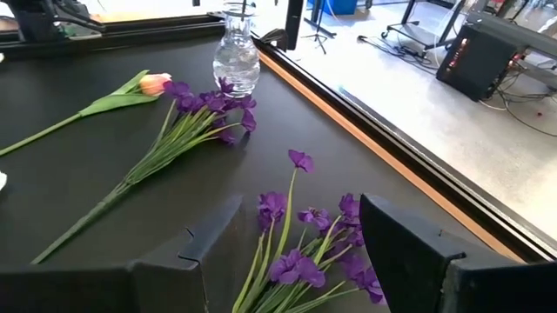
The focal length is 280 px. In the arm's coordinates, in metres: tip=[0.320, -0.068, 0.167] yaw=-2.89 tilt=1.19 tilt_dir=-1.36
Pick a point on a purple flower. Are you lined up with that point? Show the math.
Purple flower: pixel (299, 260)
Where the gripper would land if lowered vertically: below the picture
Offset right in the picture ≈ 0.017 m
Offset up in the picture ≈ 0.042 m
Picture right, in the arm's axes = (cos(yaw), sin(yaw)) = (cos(-2.89), sin(-2.89)) = (-0.969, -0.249)
Picture up, in the arm's axes = (-sin(yaw), cos(yaw)) = (0.249, -0.969)
Move = offset right × picture right + offset up × picture up = 0.017 × (-0.969, -0.249) + 0.042 × (0.249, -0.969) = (-0.006, -0.045) m
New position = tip + move = (0.320, -0.068) + (-0.006, -0.045) = (0.314, -0.113) m
Length of the move = √((-0.006)² + (-0.045)²) = 0.045 m
Lined up (within 0.02 m)? 0.045 ≥ 0.02, so no
